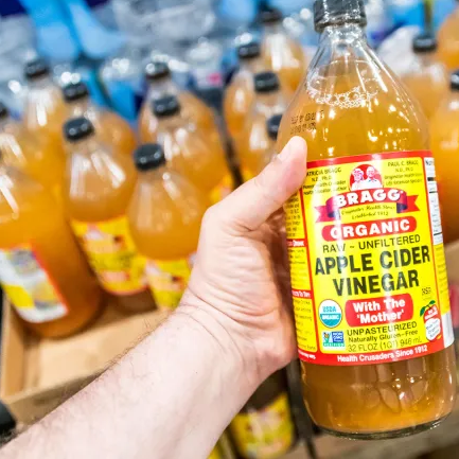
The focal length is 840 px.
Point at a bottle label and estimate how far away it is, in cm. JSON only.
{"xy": [368, 261], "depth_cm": 45.3}
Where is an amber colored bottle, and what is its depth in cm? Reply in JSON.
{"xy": [350, 230], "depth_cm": 45.3}
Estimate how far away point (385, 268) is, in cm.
45.4
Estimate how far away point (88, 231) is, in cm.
62.7
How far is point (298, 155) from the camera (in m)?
0.467
